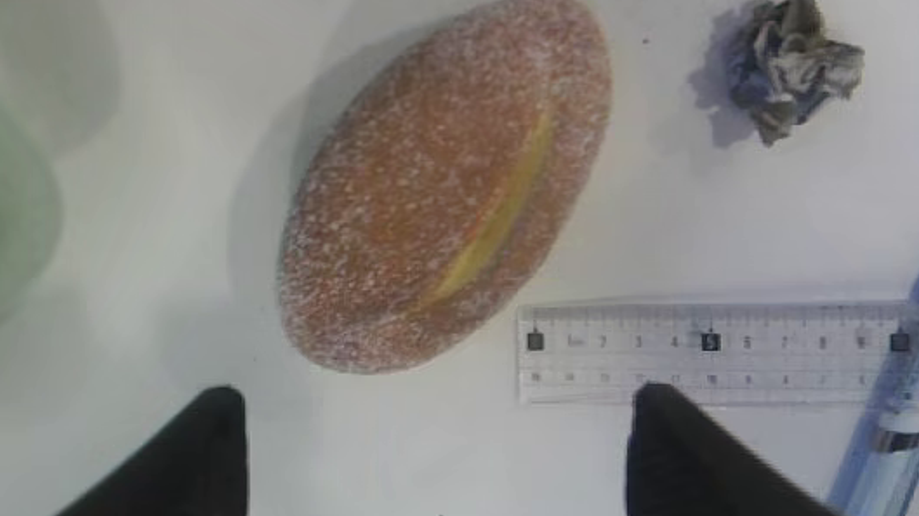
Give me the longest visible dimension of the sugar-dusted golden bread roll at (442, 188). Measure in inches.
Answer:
Somewhere around 4.5 inches.
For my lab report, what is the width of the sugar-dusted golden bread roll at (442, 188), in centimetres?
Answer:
5.8 centimetres wide.
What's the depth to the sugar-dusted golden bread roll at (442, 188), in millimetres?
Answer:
Maybe 192 millimetres.
